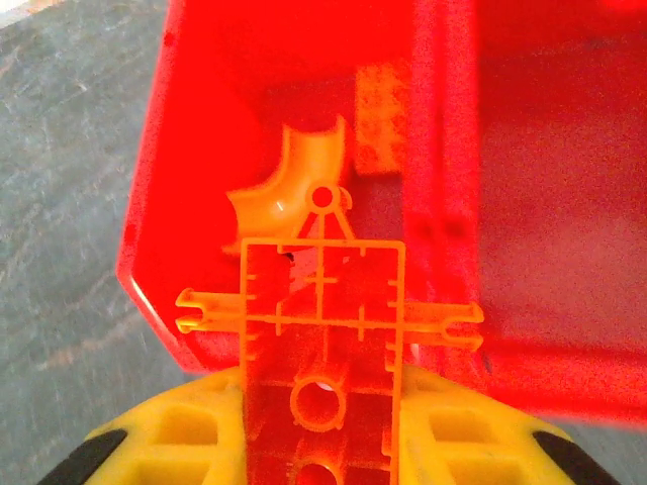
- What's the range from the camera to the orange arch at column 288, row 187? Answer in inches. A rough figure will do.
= 8
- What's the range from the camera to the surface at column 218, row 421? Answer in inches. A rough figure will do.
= 3
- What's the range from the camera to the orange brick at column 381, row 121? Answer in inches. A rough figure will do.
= 8
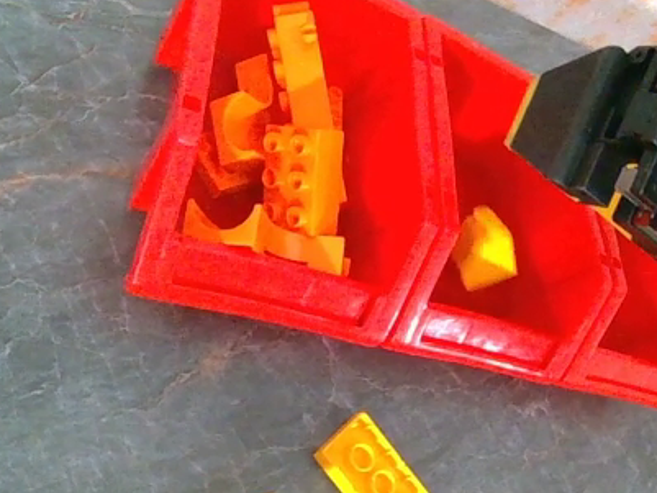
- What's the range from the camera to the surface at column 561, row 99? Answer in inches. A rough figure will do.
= 10
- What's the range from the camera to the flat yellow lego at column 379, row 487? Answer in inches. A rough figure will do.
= 11
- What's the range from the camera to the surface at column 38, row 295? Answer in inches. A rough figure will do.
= 11
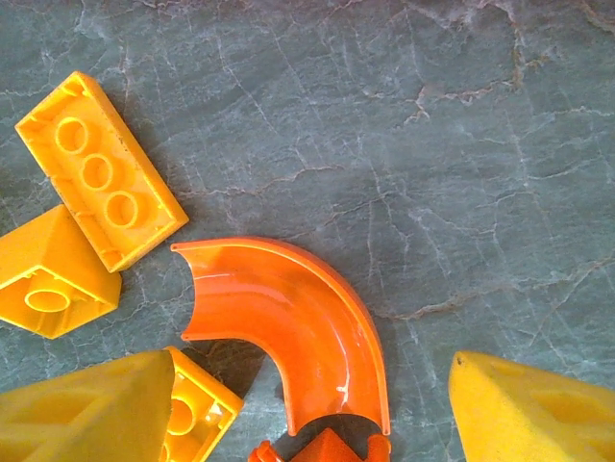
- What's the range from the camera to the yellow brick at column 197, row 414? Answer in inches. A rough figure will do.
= 5
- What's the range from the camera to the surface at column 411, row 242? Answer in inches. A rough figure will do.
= 5
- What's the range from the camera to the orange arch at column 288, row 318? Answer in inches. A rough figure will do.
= 5
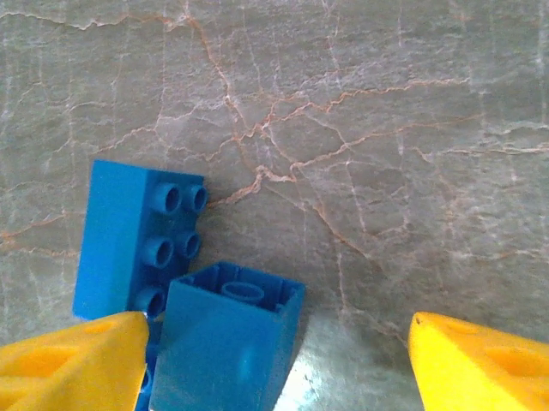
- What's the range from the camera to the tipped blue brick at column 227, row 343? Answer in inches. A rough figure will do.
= 3
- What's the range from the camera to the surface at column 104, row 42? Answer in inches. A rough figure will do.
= 5
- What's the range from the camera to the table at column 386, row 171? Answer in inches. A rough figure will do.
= 4
